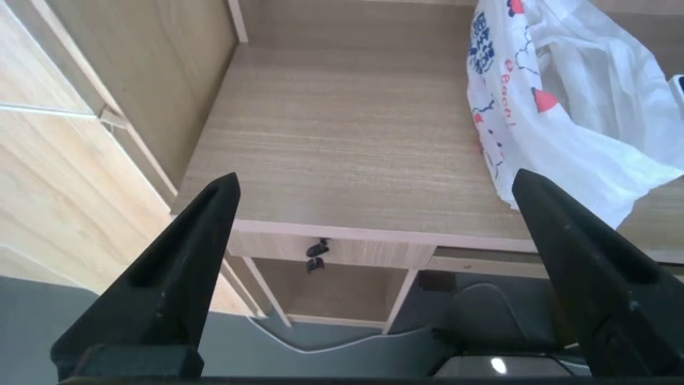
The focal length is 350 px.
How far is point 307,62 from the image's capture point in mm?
539

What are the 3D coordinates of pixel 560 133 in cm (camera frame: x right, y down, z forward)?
(20.1, -6.1, 31.7)

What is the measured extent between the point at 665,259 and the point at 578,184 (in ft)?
0.564

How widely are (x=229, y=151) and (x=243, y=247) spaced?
0.450ft

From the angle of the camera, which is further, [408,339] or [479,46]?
[408,339]

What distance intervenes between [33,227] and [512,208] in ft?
2.393

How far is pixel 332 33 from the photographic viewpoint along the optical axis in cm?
58.5

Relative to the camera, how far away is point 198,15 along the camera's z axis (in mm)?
453

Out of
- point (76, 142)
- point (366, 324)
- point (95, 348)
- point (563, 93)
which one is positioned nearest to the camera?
point (95, 348)

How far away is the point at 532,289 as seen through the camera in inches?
41.52

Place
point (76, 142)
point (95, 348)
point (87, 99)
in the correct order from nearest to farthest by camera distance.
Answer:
point (95, 348) < point (87, 99) < point (76, 142)

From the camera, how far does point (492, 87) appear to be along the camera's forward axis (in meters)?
0.412

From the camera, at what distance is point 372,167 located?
430 millimetres

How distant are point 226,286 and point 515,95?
626mm

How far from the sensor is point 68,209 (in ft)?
1.671

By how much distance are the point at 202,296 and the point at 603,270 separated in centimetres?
10.4

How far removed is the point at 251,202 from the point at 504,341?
2.913ft

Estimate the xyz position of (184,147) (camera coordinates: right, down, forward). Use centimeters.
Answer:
(-20.1, -6.9, 46.1)

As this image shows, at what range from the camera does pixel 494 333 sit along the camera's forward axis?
986mm

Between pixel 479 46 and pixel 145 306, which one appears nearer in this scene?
pixel 145 306

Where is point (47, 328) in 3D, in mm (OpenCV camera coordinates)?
(-832, 368, 1013)

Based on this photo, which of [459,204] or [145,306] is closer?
[145,306]

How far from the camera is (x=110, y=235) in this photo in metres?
0.575
